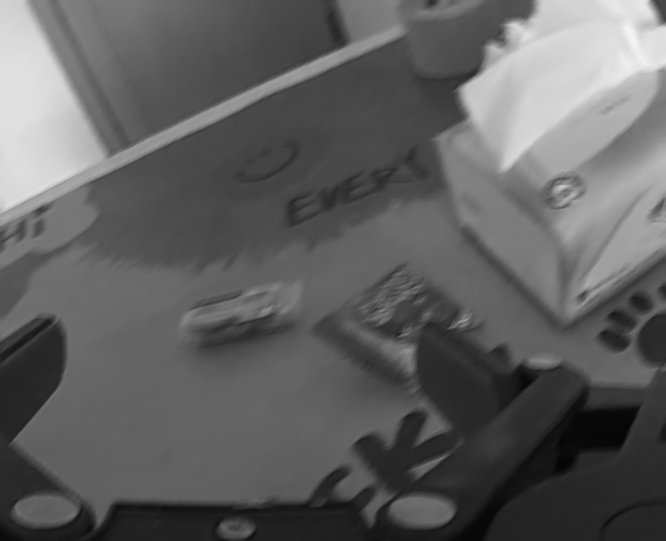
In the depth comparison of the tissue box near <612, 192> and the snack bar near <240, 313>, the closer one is the tissue box.
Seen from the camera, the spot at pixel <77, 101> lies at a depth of 69.9 in.
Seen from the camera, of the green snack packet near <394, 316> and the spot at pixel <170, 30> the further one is the spot at pixel <170, 30>.
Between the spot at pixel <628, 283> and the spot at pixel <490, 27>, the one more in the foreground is the spot at pixel <628, 283>.
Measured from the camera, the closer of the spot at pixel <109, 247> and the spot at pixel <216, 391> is the spot at pixel <216, 391>.
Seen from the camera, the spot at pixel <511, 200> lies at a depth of 10.0 in.
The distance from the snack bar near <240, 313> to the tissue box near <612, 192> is 7.1 in.
